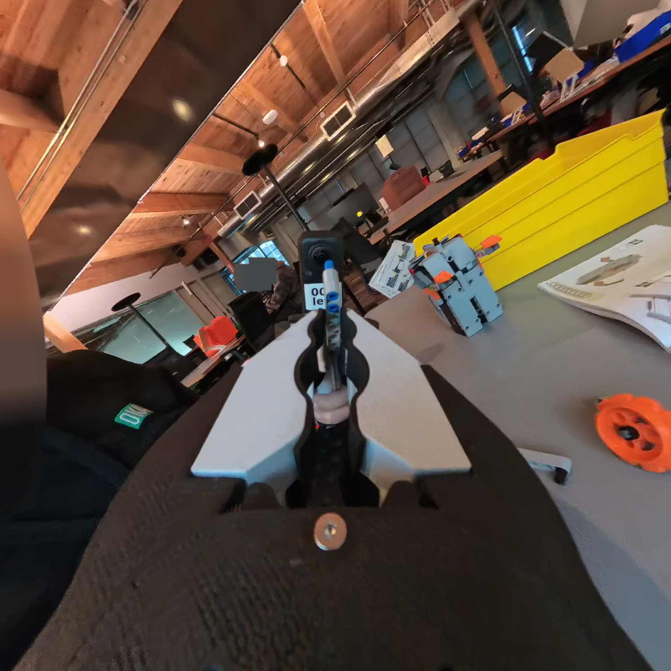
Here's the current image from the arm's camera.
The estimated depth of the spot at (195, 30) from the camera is 222.8 centimetres.
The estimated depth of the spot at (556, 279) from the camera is 34.3 centimetres.
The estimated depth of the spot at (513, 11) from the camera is 491.6 centimetres.
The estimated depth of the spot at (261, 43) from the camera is 222.2 centimetres.
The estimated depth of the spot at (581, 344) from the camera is 24.7 centimetres.
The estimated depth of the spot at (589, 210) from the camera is 35.1 centimetres.
